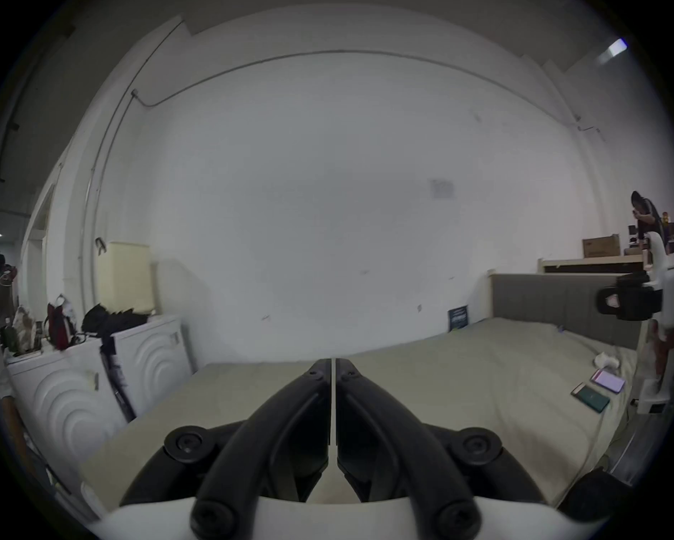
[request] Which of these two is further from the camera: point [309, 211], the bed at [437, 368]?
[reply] Point [309, 211]
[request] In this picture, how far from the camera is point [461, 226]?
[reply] Approx. 131 cm
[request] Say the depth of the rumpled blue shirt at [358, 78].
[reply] I don't see any rumpled blue shirt in this image.
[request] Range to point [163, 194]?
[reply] Approx. 117 cm
